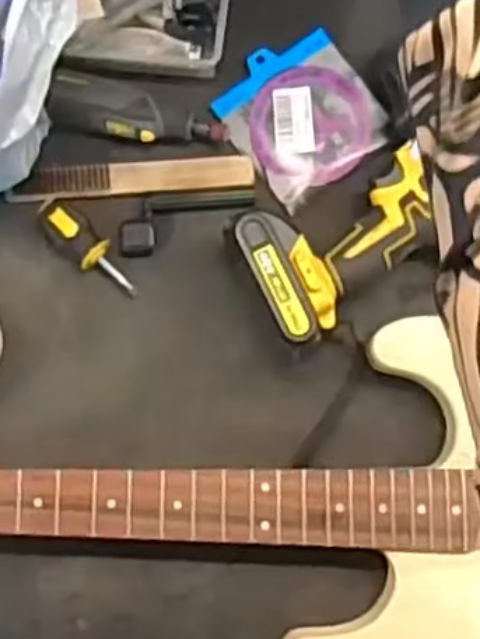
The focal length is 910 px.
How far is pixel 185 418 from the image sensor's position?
0.711 m

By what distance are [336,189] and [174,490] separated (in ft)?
0.885

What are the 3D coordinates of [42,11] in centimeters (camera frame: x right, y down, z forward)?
(-12.1, -18.8, 55.0)

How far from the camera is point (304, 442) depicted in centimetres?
71.2

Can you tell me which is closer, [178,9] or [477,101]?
[477,101]

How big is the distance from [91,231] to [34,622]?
31.0 cm

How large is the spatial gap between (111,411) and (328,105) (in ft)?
0.982

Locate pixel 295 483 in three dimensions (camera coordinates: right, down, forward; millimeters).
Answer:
(40, 118, 664)

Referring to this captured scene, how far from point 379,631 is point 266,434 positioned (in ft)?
0.536

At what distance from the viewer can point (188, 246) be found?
72.5 centimetres

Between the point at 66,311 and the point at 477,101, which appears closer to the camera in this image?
the point at 477,101

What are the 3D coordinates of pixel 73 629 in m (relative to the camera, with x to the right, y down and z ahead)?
(-0.129, 0.240, 0.703)

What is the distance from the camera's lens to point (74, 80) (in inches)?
28.29

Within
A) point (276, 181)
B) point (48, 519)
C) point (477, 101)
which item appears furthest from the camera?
point (276, 181)

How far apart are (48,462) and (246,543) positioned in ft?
0.561

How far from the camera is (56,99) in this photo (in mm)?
711

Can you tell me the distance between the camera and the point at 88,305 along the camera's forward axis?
720 millimetres

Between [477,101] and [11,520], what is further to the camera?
[11,520]

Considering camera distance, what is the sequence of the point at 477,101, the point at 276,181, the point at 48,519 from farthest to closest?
the point at 276,181, the point at 48,519, the point at 477,101

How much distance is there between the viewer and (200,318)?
2.341ft

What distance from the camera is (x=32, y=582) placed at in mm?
694

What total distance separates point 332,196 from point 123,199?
167mm

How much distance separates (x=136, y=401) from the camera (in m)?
0.712
